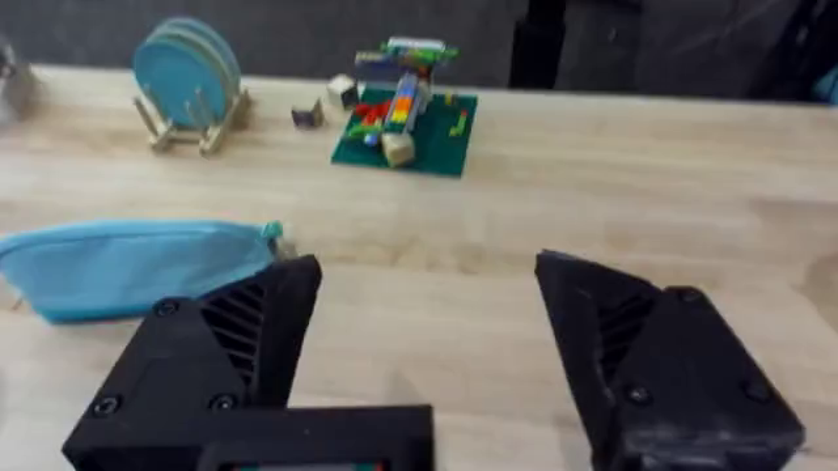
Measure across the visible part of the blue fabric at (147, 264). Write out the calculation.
Actual size: about 22.7 cm
Endpoints: (8, 279), (271, 252)
Size in pixels = sqrt((271 - 8)^2 + (279 - 252)^2) = 264 px
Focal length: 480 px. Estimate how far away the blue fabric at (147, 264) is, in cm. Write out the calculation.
Depth = focal length * actual size / size in pixels = 480 * 22.7 / 264 = 41.3 cm
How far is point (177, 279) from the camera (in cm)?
43.0
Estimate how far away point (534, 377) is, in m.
0.410
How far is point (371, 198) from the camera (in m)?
0.546
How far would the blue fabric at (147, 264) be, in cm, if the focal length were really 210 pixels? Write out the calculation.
Depth = focal length * actual size / size in pixels = 210 * 22.7 / 264 = 18.1 cm
